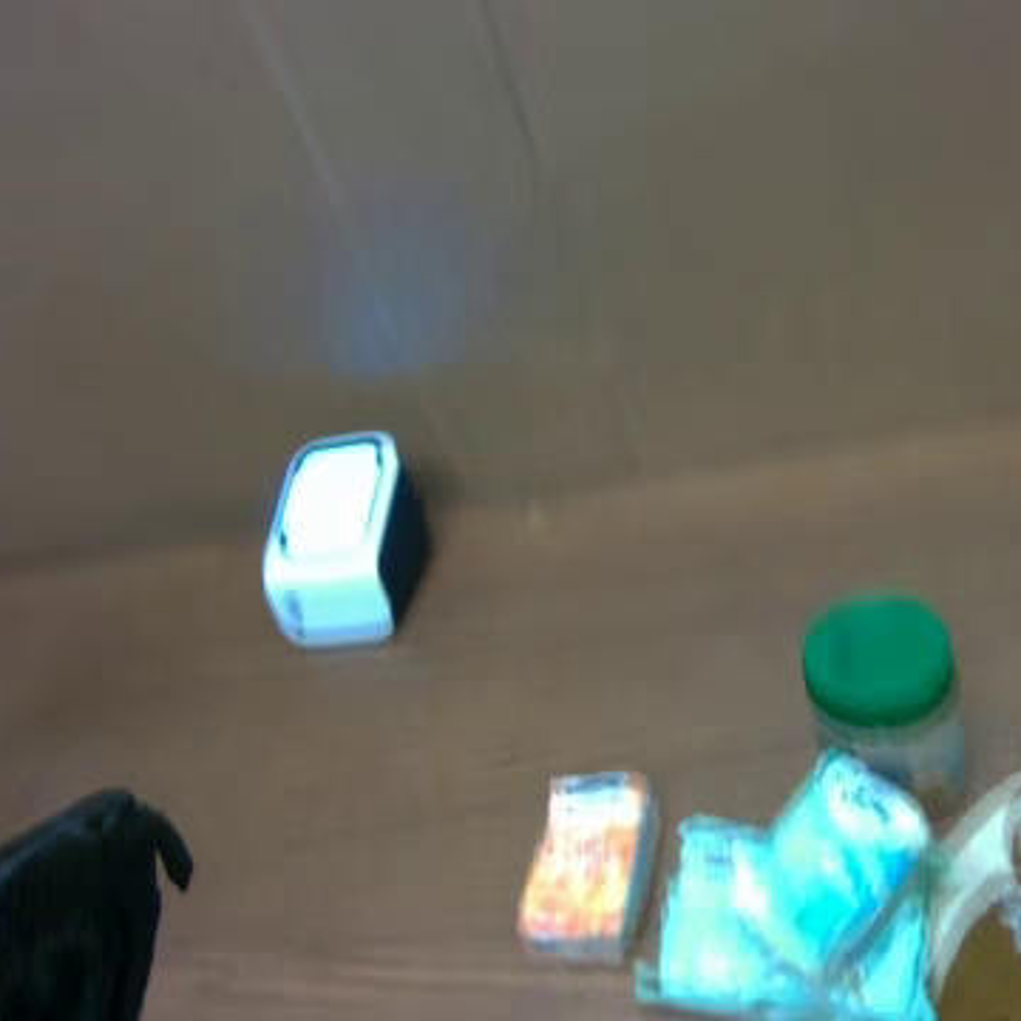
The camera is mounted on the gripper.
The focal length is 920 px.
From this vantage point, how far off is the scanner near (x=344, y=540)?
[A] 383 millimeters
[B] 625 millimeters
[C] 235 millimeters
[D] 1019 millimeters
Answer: [B]
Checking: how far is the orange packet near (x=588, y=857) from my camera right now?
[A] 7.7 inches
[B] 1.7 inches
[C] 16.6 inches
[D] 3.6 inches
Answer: [C]
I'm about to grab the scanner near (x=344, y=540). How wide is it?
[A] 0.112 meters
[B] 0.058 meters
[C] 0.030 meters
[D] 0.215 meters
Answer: [A]
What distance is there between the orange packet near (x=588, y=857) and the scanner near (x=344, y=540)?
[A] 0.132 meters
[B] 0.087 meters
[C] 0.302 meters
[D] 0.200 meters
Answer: [C]
